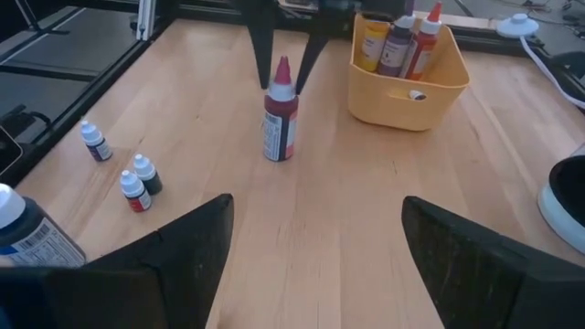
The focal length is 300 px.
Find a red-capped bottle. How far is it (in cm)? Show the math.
Location: (280, 115)
Edges: (264, 107), (297, 109)
Span in the image = √((297 - 264)² + (109 - 107)²) = 33 px
True span ≈ 3.3 cm
Distance = focal length · true span / span in the image = 300 · 3.3 / 33 = 30.0 cm
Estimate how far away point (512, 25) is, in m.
0.568
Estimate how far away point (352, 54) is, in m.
0.404
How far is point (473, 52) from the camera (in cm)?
57.6
